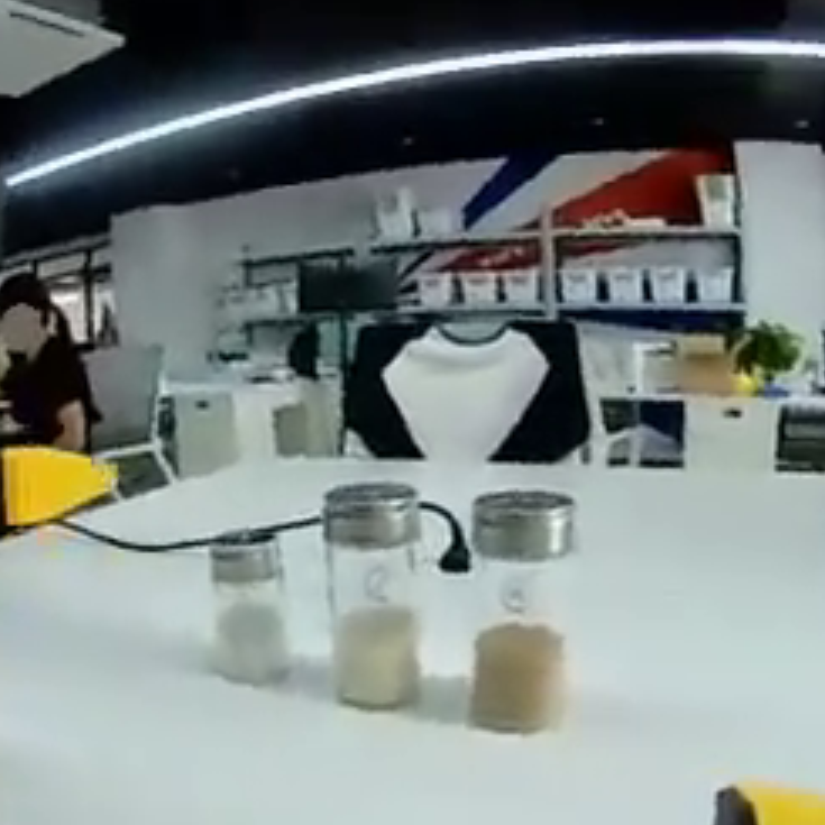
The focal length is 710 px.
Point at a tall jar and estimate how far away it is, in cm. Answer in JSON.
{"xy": [372, 520], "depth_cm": 37.5}
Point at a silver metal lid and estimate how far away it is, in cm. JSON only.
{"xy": [520, 526], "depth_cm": 34.0}
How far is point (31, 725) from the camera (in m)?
0.370
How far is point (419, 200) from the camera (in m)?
5.328
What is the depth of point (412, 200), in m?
5.291
